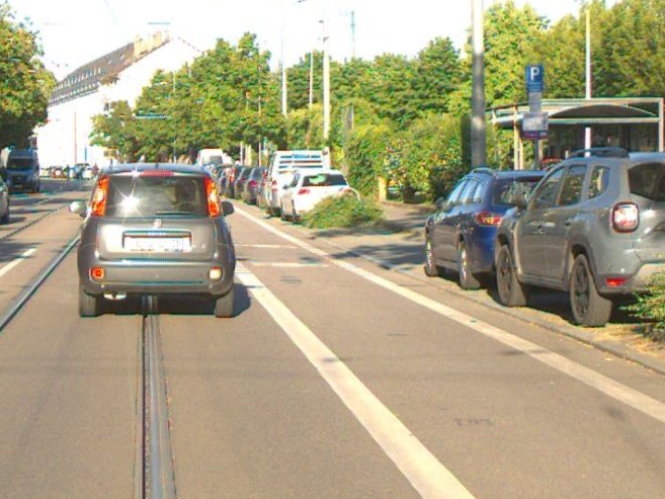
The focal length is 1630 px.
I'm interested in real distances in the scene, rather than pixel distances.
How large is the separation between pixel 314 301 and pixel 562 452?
10.0 m

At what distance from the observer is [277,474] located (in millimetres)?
8298

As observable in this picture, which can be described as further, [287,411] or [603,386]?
[603,386]

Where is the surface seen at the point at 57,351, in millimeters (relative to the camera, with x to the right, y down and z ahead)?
(-2278, 810, 13438)

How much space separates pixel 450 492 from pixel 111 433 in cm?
233

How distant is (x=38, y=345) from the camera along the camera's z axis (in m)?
13.9

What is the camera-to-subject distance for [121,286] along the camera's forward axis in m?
15.7

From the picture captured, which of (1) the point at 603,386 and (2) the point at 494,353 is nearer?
(1) the point at 603,386

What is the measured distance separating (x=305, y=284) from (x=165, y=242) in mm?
5989

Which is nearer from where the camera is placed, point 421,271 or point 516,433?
point 516,433

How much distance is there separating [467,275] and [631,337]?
6.56 metres

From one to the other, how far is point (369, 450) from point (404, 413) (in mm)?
1384

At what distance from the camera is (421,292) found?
2074 centimetres

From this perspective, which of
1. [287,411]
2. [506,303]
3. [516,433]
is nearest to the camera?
[516,433]

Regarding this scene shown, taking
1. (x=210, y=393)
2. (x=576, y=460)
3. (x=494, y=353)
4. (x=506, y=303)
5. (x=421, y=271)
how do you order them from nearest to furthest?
(x=576, y=460), (x=210, y=393), (x=494, y=353), (x=506, y=303), (x=421, y=271)

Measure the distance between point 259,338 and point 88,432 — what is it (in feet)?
17.7

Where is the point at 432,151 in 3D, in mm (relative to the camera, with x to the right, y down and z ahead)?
(2916, -2762, 48305)

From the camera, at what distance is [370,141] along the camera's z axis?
56.2 metres

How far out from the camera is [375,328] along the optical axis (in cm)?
1577

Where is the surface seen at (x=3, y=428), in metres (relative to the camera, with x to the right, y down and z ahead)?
(-1.93, 1.00, 9.54)

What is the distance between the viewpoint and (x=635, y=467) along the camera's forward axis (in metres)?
8.74

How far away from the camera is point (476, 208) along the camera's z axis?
20.9 metres

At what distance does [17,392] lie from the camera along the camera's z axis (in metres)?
11.0
